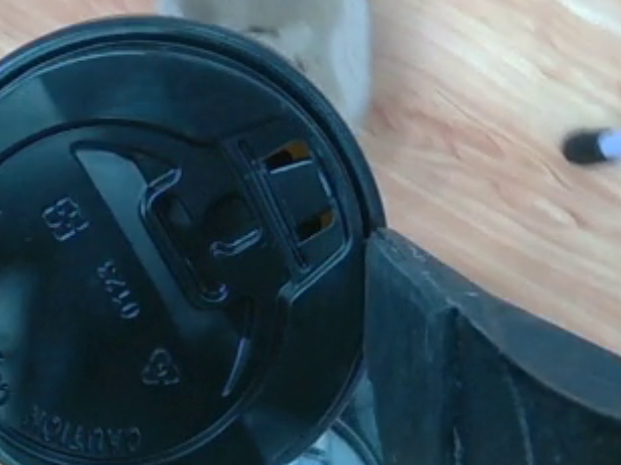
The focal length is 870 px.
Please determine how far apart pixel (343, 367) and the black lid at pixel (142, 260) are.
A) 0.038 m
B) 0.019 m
A)
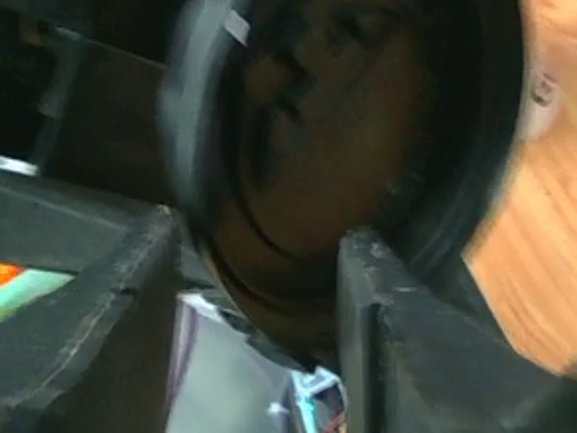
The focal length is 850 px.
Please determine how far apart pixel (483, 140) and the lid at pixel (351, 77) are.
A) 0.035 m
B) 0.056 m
A)
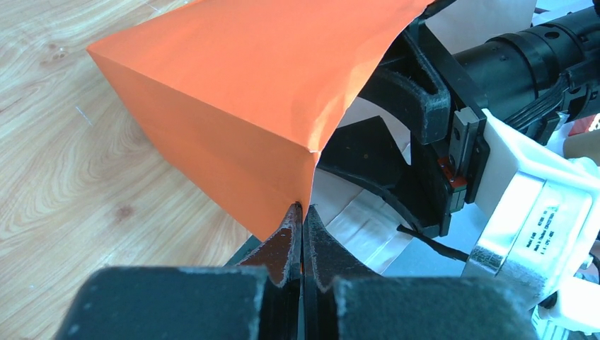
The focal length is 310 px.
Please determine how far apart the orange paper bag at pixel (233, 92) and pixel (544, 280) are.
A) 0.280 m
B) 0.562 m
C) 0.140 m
C)
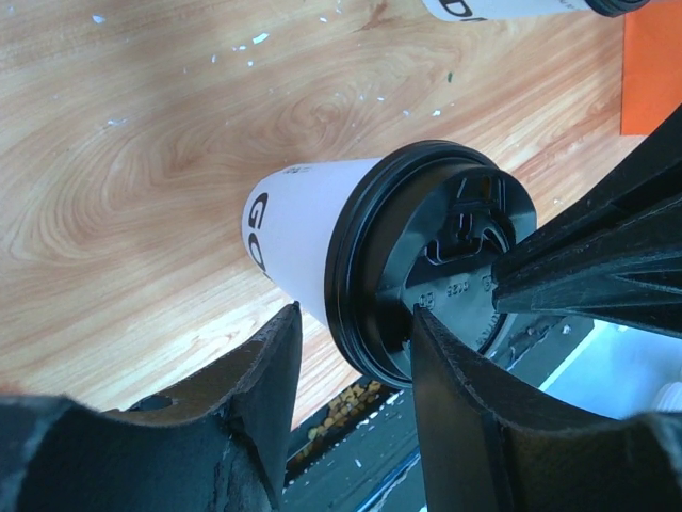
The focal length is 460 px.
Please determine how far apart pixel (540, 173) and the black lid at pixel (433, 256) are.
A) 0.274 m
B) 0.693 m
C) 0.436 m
A)
